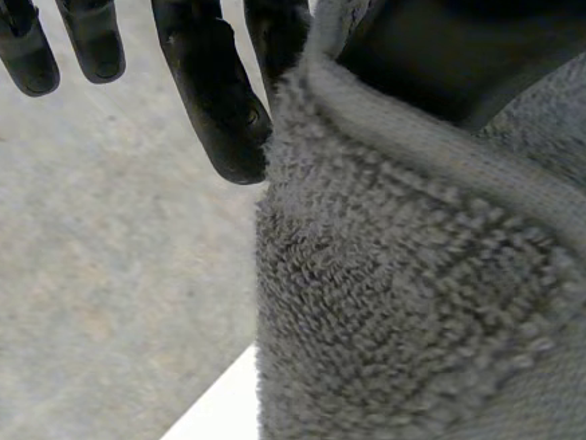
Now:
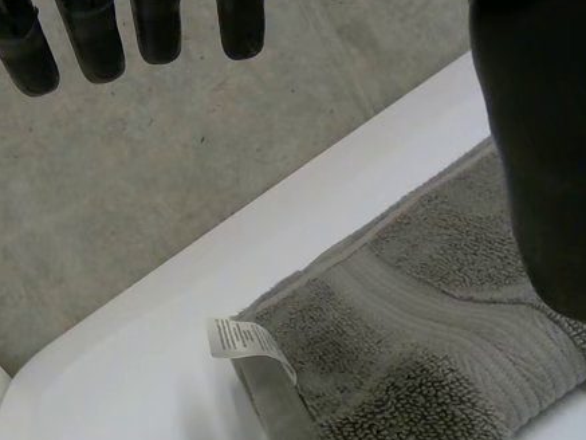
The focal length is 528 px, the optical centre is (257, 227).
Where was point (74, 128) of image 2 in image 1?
[57, 307]
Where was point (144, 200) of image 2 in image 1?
[139, 367]
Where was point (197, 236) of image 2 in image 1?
[200, 394]
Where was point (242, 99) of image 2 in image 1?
[222, 247]
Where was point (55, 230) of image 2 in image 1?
[49, 418]
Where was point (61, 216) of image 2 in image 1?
[53, 402]
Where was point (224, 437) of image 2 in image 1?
out of view
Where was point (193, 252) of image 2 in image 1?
[199, 415]
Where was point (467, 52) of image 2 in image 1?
hidden
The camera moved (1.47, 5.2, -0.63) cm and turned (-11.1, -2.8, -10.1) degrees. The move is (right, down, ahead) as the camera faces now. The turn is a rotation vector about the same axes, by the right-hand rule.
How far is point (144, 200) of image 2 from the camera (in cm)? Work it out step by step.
Same point in image 1: (139, 367)
Lens distortion: small
Without the rotation = (139, 367) rotated by (11.1, 2.8, 10.1) degrees = (156, 242)
Disparity in y = 242 - 200 = 42 px
Pixels from centre = 242 - 227 = 15 px
Depth = (focal length × move down - pixels from centre × move ahead) / disparity = (528 × 5.2 - 15 × (-0.63)) / 42 = (2745.6 - (-9.45)) / 42 = 2755.05 / 42 = 65.6 cm
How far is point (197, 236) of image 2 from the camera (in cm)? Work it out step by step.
Same point in image 1: (200, 394)
Lens distortion: small
Without the rotation = (200, 394) rotated by (11.1, 2.8, 10.1) degrees = (209, 277)
Disparity in y = 277 - 236 = 41 px
Pixels from centre = 277 - 227 = 50 px
Depth = (focal length × move down - pixels from centre × move ahead) / disparity = (528 × 5.2 - 50 × (-0.63)) / 41 = (2745.6 - (-31.5)) / 41 = 2777.1 / 41 = 67.7 cm
